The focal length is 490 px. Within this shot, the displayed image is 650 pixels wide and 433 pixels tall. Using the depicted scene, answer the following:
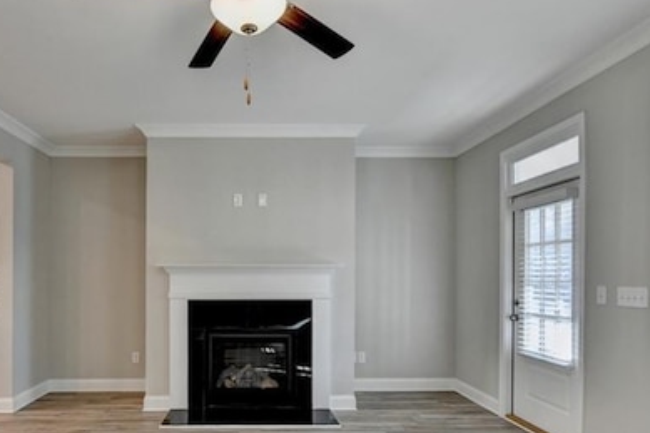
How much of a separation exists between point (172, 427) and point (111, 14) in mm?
3104

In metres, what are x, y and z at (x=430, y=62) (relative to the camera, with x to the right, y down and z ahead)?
(0.68, -1.01, 3.50)

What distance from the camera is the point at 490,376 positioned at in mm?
4734

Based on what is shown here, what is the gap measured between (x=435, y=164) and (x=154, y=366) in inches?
145

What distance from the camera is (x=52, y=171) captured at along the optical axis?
519 centimetres

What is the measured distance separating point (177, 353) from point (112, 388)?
1.33 m

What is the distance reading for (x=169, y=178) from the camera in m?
4.61

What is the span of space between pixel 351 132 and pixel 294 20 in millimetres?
2574

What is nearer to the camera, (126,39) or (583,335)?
(126,39)

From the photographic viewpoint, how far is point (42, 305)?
4.87 m

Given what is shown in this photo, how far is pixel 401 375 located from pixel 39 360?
3.89 meters

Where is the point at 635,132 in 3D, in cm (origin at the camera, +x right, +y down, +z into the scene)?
(182, -48, 322)

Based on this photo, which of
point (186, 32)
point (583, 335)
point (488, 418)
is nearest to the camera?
point (186, 32)

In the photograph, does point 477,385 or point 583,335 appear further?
point 477,385

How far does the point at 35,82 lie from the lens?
3504 millimetres

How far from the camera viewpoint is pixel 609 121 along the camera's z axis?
3.43m

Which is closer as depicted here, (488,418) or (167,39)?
(167,39)

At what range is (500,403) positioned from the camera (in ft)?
14.8

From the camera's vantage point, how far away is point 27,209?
471cm

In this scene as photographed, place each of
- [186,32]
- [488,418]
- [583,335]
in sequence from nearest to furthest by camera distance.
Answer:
[186,32]
[583,335]
[488,418]

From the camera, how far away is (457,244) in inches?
220

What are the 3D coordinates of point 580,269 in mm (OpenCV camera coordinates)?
(1738, 387, 3599)

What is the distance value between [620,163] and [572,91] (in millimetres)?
756
